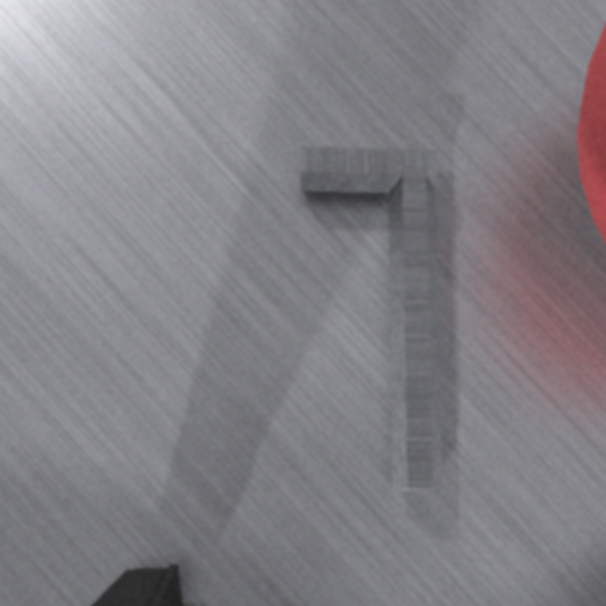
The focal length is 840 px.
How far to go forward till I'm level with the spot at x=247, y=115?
around 3.8 centimetres

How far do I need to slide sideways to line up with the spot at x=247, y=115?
left by 2.6 centimetres

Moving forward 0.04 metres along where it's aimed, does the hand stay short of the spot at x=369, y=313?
no

